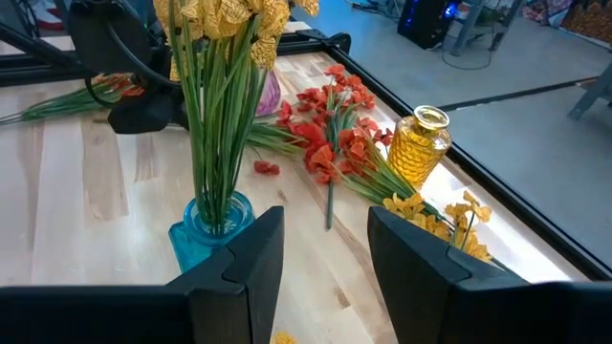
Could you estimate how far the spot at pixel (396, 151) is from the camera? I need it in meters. Maybe 0.409 m.
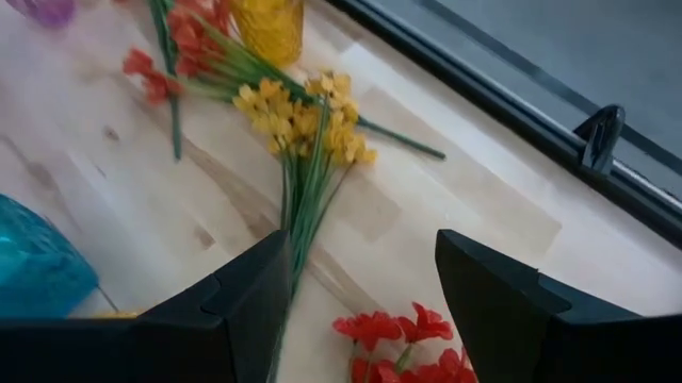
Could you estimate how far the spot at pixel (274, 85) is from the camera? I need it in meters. Maybe 0.309 m.
